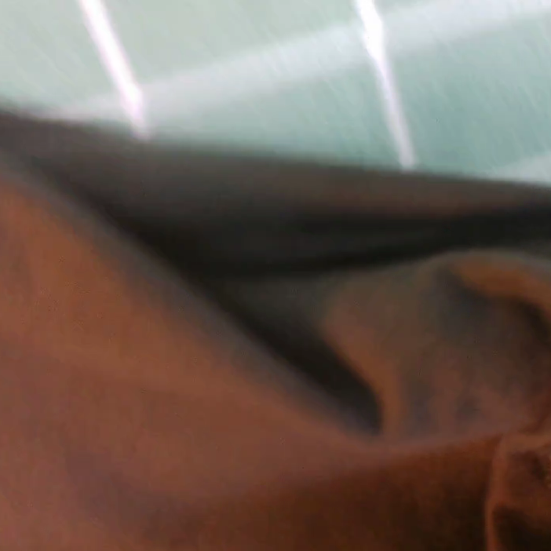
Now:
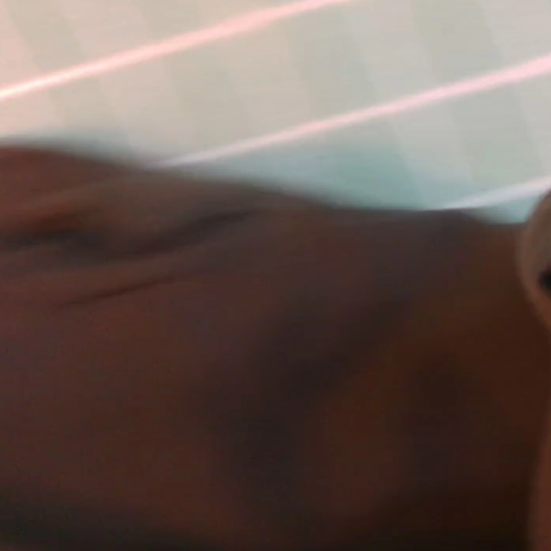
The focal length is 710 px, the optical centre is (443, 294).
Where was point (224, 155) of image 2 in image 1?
out of view
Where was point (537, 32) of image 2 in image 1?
out of view
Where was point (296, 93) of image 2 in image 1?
out of view
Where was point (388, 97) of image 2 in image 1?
out of view
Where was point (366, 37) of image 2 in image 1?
out of view
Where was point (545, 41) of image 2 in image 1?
out of view
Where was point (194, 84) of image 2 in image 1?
out of view
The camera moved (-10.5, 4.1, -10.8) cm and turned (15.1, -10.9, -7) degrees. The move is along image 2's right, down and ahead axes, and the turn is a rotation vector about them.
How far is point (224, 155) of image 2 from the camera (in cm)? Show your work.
Same point in image 1: out of view, so can't triangulate
Depth by eye ≈ 23.9 cm
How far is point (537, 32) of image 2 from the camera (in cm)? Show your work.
Same point in image 1: out of view, so can't triangulate
Depth by eye ≈ 22.0 cm
